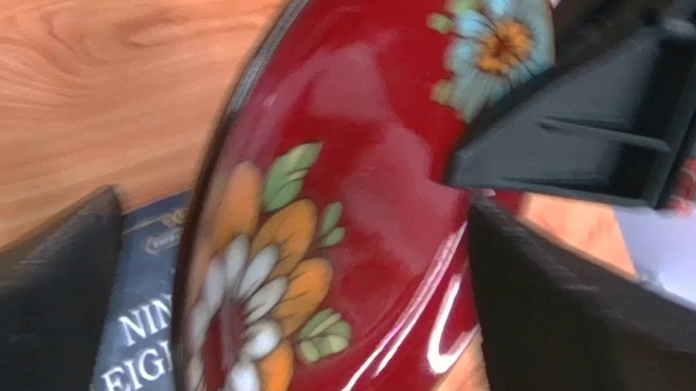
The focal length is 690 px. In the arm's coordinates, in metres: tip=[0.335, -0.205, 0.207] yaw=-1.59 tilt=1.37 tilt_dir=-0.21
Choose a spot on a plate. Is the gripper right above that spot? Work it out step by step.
Plate: pixel (325, 319)
Where the gripper would land: (291, 209)
Error right in the image ≈ 0.018 m
Error up in the image ≈ -0.021 m
Image right, in the arm's axes = (cos(yaw), sin(yaw)) = (cos(-1.59), sin(-1.59)) = (-0.019, -1.000)
Image up, in the arm's axes = (-sin(yaw), cos(yaw)) = (1.000, -0.019)
Move = error right × image right + error up × image up = 0.018 × (-0.019, -1.000) + (-0.021) × (1.000, -0.019) = (-0.021, -0.018) m
Goal = tip + move = (0.335, -0.205) + (-0.021, -0.018) = (0.314, -0.223) m
Length of the move = √((-0.021)² + (-0.018)²) = 0.028 m
Lined up (within 0.02 m)? 0.028 ≥ 0.02, so no
